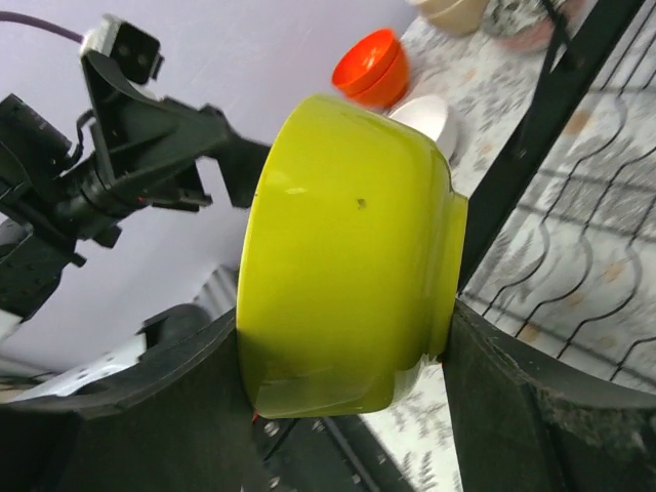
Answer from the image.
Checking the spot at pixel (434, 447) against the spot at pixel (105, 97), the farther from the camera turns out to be the spot at pixel (434, 447).
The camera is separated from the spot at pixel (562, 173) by 15.5 inches.
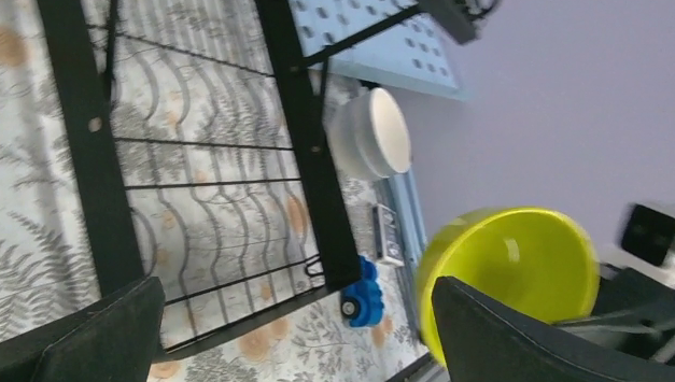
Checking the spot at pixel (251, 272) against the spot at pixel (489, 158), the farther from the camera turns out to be the spot at pixel (489, 158).
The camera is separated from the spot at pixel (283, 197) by 21.3 inches.
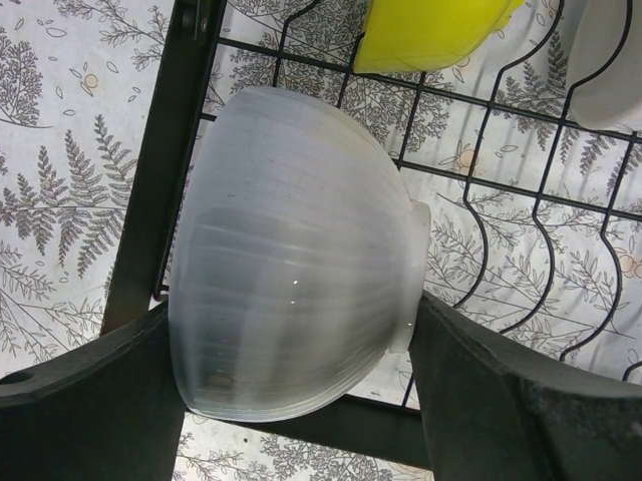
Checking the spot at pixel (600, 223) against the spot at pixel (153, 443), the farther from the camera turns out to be the spot at pixel (600, 223).
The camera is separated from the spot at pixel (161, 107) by 6.6 inches.
